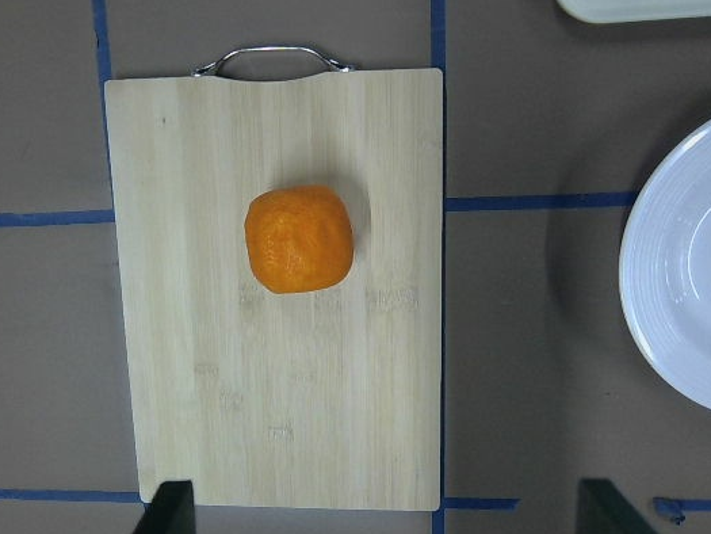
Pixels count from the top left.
With respect to the fingers, the plate located at (690, 254) is located on the right.
Only counting the approach direction, the plate located at (690, 254) is forward of the fingertip plane by 287 mm.
In image space, the end effector points at the plate located at (690, 254) after moving up.
